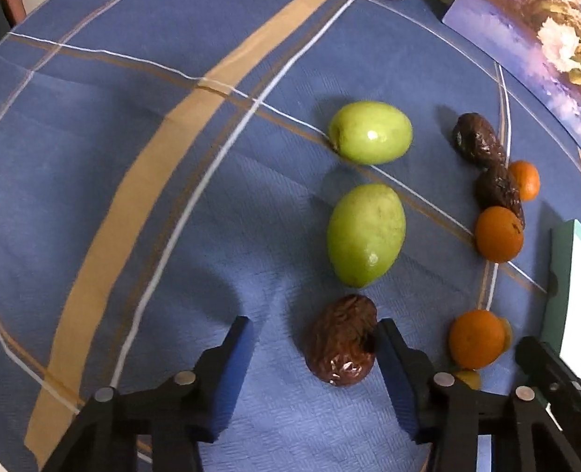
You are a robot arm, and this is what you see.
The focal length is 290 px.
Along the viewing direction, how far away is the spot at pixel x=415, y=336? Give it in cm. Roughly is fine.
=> 14 cm
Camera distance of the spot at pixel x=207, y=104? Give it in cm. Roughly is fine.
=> 16 cm
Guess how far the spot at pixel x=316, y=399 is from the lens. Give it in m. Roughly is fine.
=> 0.13 m
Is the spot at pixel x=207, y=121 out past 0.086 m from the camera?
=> yes
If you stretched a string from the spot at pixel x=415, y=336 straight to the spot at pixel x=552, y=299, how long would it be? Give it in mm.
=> 147 mm
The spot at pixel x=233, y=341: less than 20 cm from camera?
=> yes
